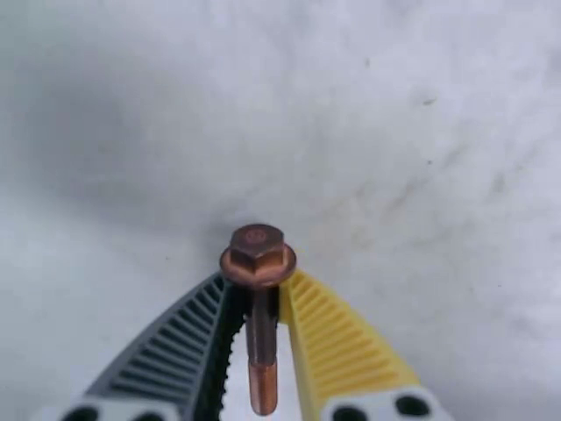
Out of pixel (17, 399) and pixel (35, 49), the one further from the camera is pixel (17, 399).
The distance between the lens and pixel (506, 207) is 0.116 m.
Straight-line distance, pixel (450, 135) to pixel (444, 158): 0.007 m.
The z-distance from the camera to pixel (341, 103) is 0.099 m.
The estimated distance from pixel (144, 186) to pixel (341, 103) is 0.062 m.
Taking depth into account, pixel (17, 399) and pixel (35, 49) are 0.187 m apart.
